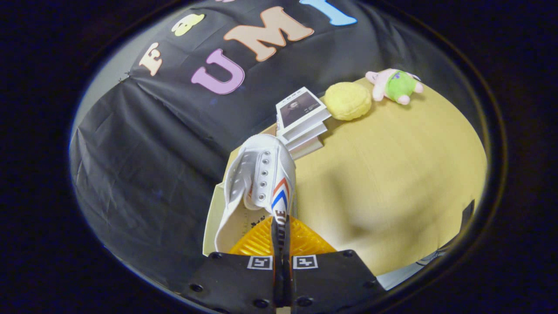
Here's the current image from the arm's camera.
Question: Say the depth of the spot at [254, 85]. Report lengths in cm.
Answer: around 72.2 cm

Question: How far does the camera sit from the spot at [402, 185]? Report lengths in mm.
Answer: around 245 mm

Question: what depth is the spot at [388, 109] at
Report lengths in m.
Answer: around 0.355 m

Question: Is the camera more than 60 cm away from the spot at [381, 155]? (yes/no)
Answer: no

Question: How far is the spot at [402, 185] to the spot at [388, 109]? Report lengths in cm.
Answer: around 30.1 cm

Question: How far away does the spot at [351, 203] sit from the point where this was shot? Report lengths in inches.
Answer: around 12.3 in

